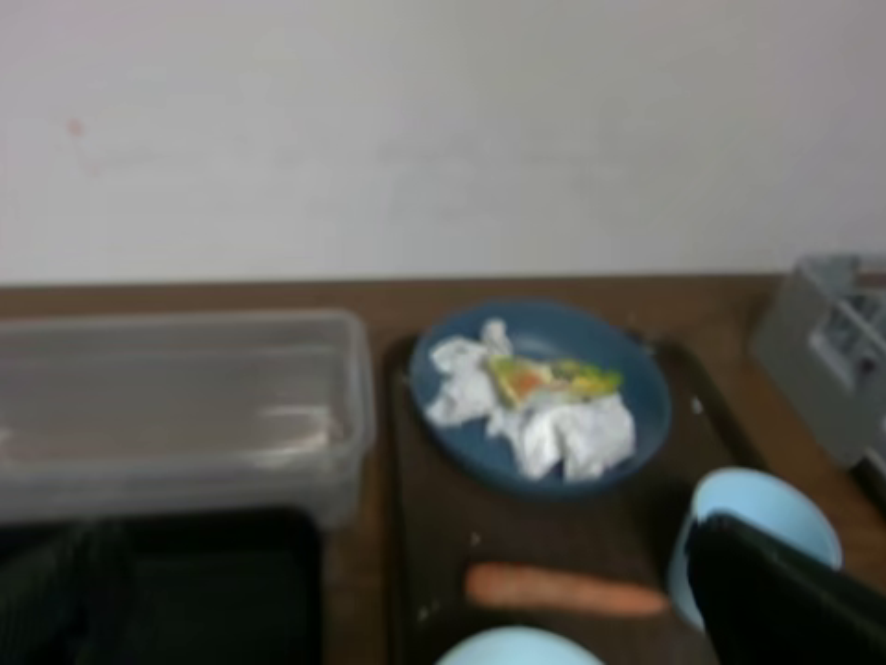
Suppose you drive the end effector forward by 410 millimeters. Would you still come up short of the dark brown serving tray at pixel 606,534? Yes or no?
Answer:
No
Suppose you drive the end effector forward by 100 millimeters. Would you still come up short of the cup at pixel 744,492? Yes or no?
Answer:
Yes
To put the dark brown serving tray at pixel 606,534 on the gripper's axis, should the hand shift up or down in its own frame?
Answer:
Down
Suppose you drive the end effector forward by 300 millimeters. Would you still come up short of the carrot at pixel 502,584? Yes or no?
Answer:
No
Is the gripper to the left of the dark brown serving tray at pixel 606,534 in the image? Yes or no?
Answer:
Yes
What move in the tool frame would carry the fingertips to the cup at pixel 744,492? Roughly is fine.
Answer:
Right 8 inches, down 7 inches, forward 9 inches
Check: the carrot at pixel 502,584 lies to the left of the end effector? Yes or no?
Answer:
No
